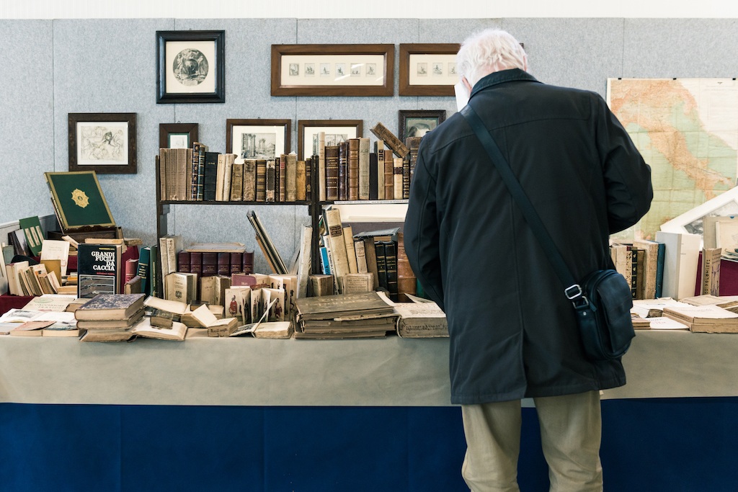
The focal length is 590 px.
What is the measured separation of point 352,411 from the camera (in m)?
2.06

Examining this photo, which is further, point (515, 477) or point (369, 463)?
point (369, 463)

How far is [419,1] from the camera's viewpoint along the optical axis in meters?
4.21

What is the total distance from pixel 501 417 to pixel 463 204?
23.1 inches

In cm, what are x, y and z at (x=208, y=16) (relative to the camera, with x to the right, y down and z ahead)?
(-114, -163, 421)

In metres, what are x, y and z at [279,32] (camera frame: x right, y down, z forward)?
(-0.64, -1.52, 4.20)

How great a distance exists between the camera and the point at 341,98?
424 centimetres

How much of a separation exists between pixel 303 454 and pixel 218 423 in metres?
0.32

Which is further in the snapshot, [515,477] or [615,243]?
[615,243]

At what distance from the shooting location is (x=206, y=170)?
93.5 inches

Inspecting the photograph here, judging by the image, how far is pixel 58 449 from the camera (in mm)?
2041

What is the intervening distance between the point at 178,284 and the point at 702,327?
197 centimetres

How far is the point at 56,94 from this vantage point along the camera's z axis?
167 inches

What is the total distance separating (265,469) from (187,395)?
0.38m

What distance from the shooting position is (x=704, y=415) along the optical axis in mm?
2105

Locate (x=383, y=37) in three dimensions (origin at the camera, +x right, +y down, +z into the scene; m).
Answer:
(0.10, -1.48, 4.19)

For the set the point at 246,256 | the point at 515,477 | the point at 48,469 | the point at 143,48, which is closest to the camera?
the point at 515,477

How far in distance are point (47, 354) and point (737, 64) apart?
181 inches

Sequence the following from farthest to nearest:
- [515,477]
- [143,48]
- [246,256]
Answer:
[143,48] > [246,256] > [515,477]

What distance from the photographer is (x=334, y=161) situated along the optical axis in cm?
238

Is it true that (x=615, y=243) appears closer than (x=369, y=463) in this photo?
No

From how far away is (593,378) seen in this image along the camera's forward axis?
1.55 meters

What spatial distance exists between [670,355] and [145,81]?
12.4 feet
